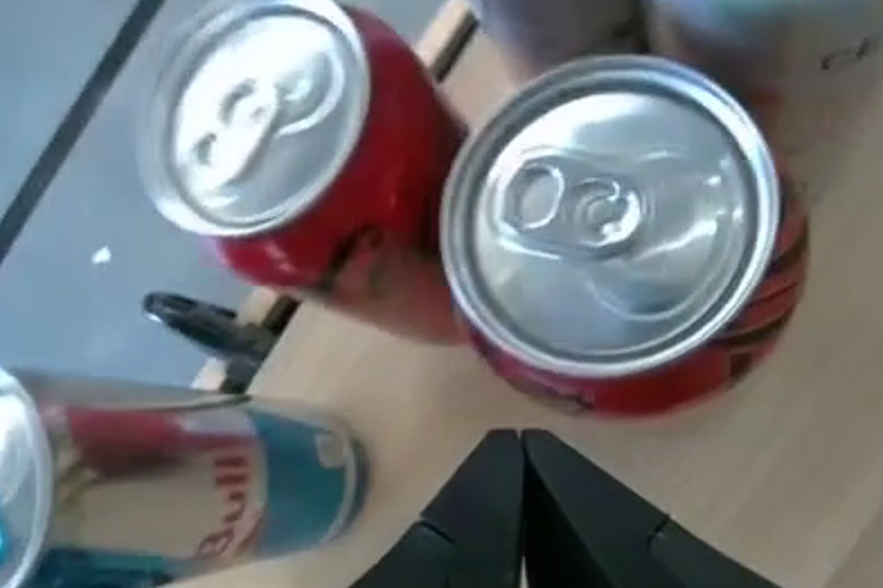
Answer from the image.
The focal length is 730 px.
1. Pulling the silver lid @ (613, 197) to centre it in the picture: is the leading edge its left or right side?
left
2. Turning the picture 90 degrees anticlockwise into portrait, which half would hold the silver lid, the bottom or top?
top
